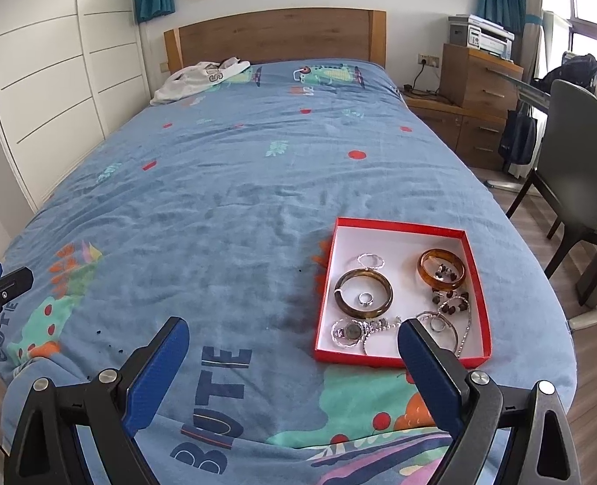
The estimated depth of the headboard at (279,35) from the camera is 142.1 centimetres.
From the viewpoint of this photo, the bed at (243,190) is 51.5 centimetres away.
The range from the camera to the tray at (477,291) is 29.2 centimetres.
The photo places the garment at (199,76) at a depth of 128.9 centimetres.
